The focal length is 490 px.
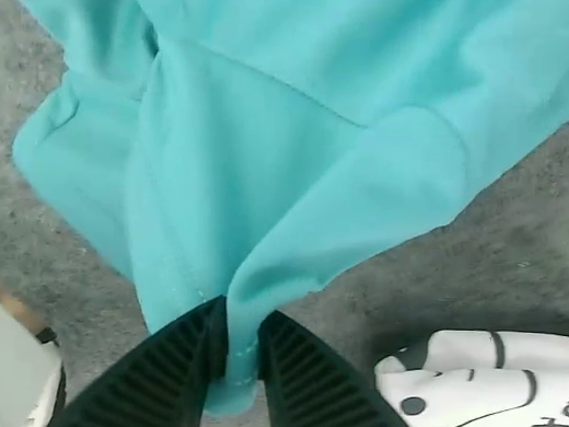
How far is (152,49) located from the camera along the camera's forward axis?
0.175m

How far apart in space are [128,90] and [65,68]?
1.36 inches

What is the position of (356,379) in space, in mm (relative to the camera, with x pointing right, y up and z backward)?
(15, -34, -101)

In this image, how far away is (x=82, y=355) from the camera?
0.236m

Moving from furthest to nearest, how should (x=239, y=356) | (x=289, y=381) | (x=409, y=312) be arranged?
(x=409, y=312) > (x=239, y=356) > (x=289, y=381)

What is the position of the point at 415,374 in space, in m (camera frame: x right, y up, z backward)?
(0.056, -0.069, -0.209)

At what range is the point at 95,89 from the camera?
177mm

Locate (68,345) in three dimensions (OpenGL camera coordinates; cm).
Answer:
(-10.3, -6.3, -23.3)

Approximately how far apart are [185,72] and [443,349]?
0.158 meters

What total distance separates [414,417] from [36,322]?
175 mm

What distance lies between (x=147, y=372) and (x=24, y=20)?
149 mm

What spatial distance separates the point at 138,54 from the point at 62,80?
3.8cm

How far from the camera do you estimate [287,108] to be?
0.176 meters

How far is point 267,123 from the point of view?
0.175m

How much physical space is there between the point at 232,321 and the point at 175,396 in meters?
0.033

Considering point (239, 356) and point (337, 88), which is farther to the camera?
point (337, 88)

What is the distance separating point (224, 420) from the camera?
26.2 centimetres

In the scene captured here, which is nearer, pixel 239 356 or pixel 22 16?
pixel 239 356

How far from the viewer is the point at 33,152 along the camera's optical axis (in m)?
0.196

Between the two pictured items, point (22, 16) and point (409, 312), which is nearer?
point (22, 16)

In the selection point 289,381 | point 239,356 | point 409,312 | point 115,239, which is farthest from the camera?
point 409,312

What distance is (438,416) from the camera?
21.1cm

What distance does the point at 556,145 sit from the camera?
0.213 m
